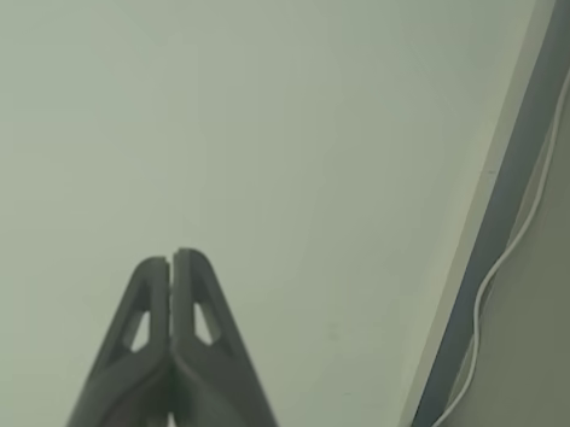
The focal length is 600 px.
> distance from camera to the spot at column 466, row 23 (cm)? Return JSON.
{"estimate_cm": 71.0}
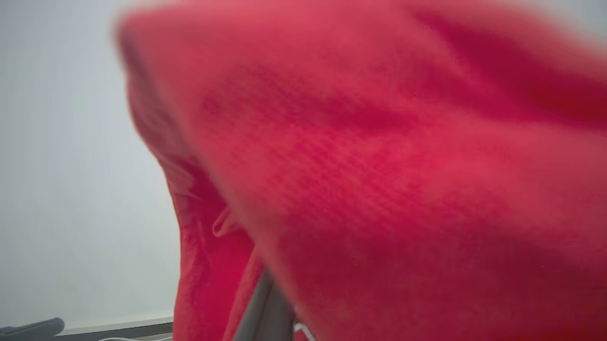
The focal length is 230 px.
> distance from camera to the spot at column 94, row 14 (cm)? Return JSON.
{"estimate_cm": 52.3}
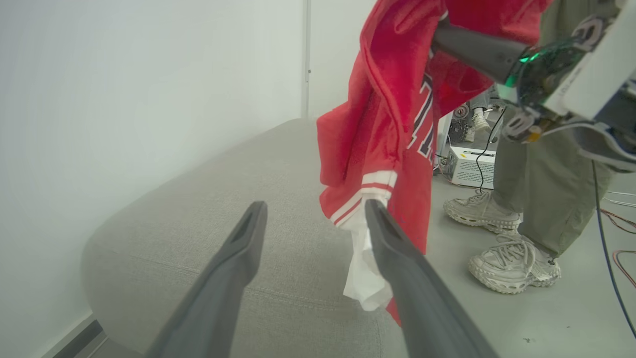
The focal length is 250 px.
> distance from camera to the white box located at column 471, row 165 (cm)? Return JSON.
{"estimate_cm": 124.7}
